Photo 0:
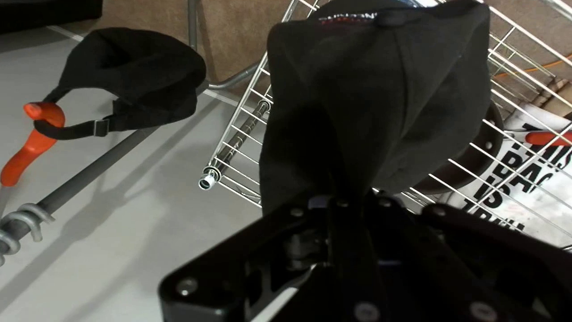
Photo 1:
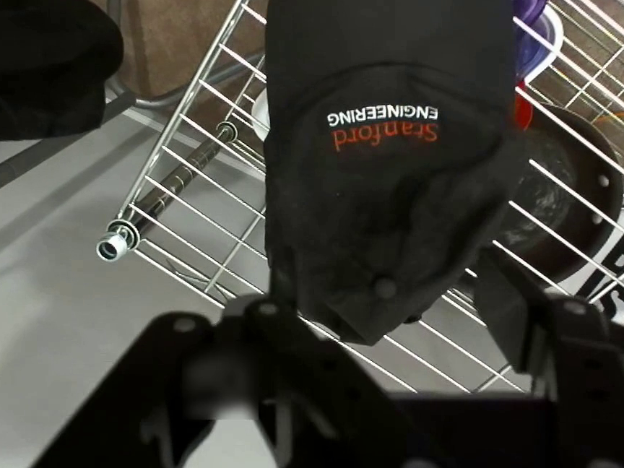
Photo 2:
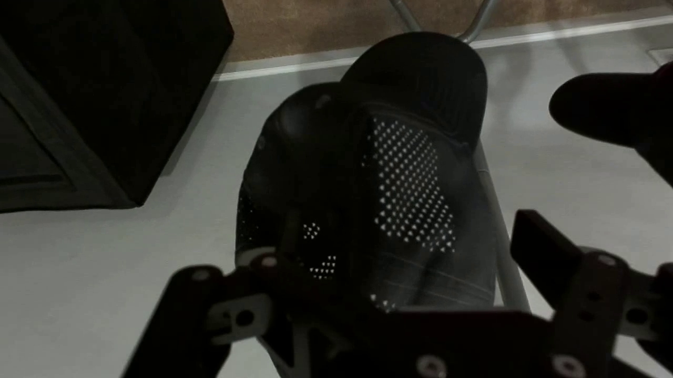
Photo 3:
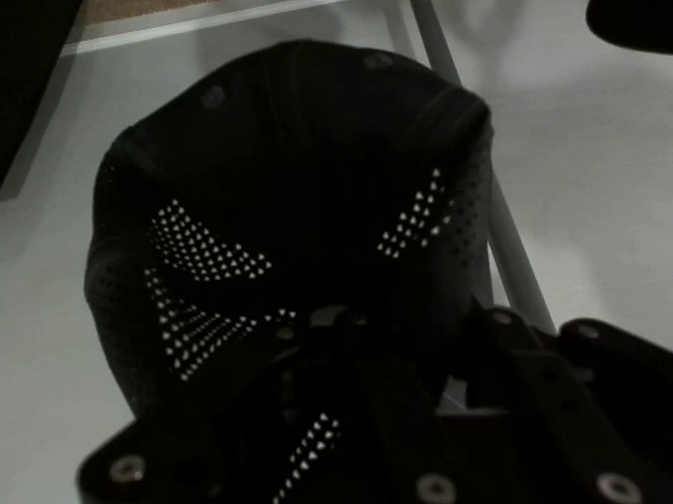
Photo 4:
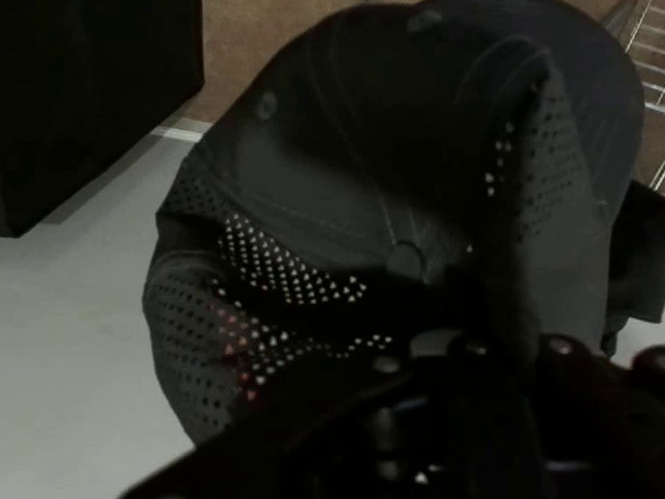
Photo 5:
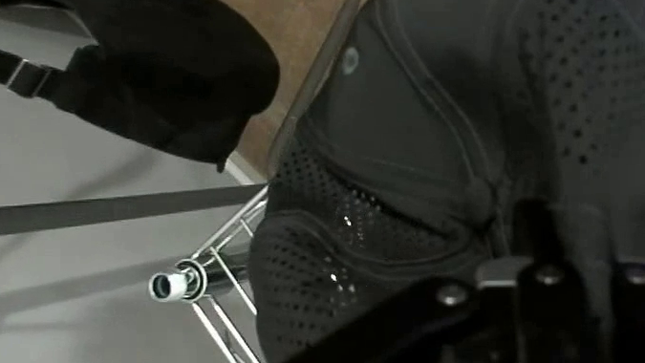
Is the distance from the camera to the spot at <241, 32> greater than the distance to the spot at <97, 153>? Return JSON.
{"answer": false}

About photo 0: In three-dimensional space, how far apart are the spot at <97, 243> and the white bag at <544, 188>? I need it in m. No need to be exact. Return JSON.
{"answer_m": 0.94}

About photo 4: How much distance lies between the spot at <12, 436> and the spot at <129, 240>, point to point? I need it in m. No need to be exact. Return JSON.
{"answer_m": 0.47}

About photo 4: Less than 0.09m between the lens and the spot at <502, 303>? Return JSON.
{"answer": false}

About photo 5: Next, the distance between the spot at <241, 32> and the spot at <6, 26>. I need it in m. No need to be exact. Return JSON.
{"answer_m": 1.13}

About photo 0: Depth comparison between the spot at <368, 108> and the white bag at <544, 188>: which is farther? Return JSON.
{"answer": "white bag at <544, 188>"}

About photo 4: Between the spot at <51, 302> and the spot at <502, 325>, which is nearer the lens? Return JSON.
{"answer": "spot at <502, 325>"}

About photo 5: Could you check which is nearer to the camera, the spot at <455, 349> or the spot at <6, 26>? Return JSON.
{"answer": "spot at <455, 349>"}

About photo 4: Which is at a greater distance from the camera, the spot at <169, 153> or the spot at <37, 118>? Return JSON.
{"answer": "spot at <169, 153>"}

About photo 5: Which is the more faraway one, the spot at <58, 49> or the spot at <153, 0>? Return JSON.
{"answer": "spot at <58, 49>"}

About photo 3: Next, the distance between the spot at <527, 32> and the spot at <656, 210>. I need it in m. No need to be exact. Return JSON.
{"answer_m": 0.42}

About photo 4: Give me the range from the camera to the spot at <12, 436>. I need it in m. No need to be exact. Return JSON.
{"answer_m": 0.85}

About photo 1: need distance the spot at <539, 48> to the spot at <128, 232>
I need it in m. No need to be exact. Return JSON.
{"answer_m": 0.40}

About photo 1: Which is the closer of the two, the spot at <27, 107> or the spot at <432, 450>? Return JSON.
{"answer": "spot at <432, 450>"}

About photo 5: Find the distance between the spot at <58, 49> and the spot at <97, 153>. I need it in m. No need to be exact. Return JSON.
{"answer_m": 0.40}

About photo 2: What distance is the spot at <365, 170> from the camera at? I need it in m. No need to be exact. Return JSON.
{"answer_m": 0.16}

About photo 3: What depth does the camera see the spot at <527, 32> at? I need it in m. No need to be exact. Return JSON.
{"answer_m": 0.92}

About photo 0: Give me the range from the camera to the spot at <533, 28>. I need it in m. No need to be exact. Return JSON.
{"answer_m": 1.19}

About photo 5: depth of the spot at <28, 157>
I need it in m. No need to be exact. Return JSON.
{"answer_m": 1.13}

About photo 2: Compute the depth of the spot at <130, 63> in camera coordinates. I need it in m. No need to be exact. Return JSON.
{"answer_m": 0.75}

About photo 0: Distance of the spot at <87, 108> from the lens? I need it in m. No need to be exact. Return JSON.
{"answer_m": 1.04}

